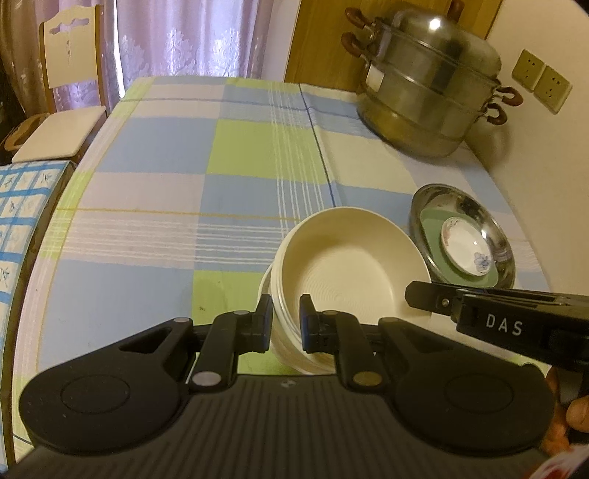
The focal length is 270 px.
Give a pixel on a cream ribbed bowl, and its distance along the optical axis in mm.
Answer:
(346, 269), 208 mm

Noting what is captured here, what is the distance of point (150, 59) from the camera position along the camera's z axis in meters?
1.16

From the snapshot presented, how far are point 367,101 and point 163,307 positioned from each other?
1.634 feet

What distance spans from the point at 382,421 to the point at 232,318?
0.235 ft

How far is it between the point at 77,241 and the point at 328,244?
0.29 m

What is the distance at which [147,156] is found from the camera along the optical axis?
0.37 metres

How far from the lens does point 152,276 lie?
26.5 centimetres

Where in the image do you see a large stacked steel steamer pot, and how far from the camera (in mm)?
(430, 81), 371 mm

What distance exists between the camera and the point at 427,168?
48.6cm

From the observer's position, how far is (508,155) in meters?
0.49

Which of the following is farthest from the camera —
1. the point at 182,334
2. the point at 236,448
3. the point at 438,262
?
the point at 438,262

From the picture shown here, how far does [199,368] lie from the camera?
64 millimetres

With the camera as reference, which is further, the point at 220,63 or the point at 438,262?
the point at 220,63

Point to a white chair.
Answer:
(63, 91)

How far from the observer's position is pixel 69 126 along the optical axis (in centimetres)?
87.4

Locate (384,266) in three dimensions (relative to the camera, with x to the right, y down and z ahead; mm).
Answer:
(78, 26, 212)

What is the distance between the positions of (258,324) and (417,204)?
0.33m

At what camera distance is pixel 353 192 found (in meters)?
0.40

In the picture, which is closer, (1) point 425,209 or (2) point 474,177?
(1) point 425,209

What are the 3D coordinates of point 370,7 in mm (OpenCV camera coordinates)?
(185, -501, 434)
